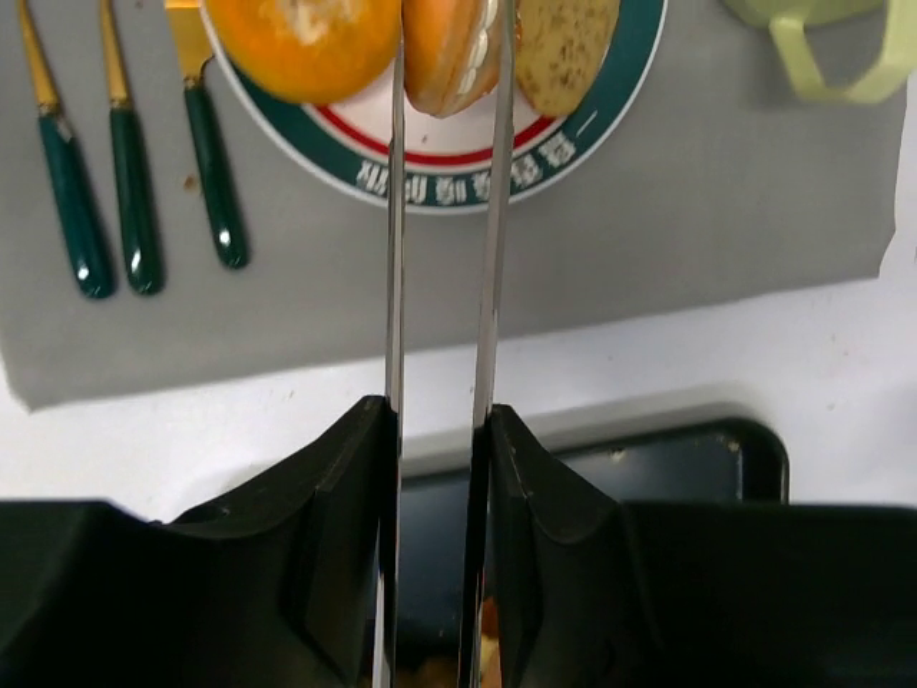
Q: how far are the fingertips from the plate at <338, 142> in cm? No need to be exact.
16
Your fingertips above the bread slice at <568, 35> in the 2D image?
no
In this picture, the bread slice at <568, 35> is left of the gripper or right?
right
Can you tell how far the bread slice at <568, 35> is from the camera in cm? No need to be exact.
24
